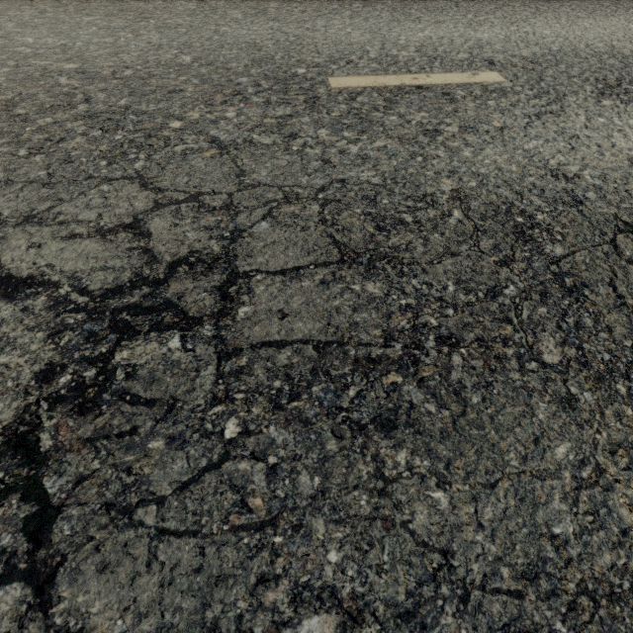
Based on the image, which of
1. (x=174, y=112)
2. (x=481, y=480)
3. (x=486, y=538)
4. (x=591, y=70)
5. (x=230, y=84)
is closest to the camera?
(x=486, y=538)

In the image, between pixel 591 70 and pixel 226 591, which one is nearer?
pixel 226 591

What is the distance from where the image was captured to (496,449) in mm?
1192

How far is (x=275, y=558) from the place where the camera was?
1003mm

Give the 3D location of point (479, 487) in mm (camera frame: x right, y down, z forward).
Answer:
(580, 609, 1129)

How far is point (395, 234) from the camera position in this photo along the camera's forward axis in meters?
1.70

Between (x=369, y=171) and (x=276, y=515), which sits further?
(x=369, y=171)

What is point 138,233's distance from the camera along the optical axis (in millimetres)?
1614

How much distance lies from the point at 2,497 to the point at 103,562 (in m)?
0.42

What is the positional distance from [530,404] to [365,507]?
0.79m

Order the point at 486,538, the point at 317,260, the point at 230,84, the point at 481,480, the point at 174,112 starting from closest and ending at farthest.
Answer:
the point at 486,538
the point at 481,480
the point at 317,260
the point at 174,112
the point at 230,84

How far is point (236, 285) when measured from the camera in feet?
4.90

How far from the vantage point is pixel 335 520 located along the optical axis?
106 cm

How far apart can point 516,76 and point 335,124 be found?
5.96ft

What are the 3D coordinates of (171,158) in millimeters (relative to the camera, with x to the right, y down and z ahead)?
(-885, -964, 1934)

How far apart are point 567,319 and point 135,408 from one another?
1.92 meters

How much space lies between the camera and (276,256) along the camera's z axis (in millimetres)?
1587

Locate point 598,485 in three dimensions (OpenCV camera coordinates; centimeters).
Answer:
(103, 61, 115)

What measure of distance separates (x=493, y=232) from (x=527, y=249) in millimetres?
195

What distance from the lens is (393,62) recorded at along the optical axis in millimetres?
2773

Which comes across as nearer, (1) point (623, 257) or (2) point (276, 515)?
(2) point (276, 515)

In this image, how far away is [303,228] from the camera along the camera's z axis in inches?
66.4

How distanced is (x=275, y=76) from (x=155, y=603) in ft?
10.5
